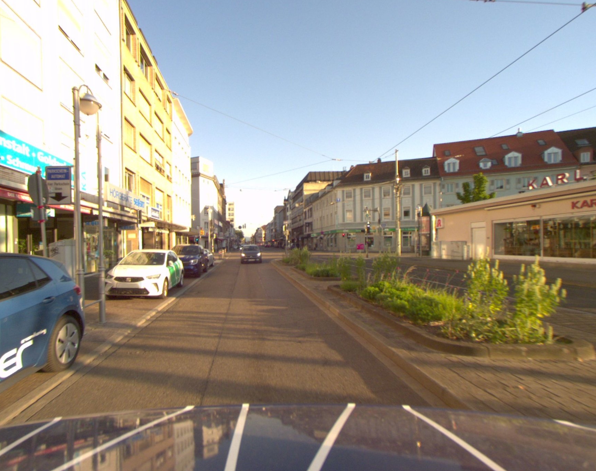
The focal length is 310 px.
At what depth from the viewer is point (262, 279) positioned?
14.3 metres

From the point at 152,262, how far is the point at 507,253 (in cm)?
2173

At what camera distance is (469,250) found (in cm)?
2447

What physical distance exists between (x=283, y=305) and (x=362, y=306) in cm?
202

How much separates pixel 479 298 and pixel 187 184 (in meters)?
36.5

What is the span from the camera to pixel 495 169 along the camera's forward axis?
50.3 meters

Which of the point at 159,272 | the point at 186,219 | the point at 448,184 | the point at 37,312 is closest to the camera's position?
the point at 37,312

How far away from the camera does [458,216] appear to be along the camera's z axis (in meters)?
25.9

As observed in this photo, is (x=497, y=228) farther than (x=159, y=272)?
Yes

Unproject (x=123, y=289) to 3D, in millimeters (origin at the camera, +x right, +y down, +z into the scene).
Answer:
(-4795, 1472, 7776)

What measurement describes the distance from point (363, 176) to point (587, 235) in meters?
36.8

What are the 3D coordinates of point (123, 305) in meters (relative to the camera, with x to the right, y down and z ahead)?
(-4.98, 1.98, 8.06)

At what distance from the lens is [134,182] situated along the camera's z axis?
19533mm

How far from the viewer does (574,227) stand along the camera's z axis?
22.0 metres

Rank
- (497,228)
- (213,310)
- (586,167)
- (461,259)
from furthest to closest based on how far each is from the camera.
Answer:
(586,167), (461,259), (497,228), (213,310)

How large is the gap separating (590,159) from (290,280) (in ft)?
173

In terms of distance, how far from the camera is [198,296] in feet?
32.8

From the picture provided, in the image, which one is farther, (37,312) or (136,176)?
(136,176)

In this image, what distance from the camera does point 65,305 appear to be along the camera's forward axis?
3.58 meters

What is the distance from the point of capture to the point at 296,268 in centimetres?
1685

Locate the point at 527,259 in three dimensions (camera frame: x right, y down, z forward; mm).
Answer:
(12636, 1433, 20213)

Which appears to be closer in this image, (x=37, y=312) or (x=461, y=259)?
(x=37, y=312)

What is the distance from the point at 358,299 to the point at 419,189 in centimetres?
4840
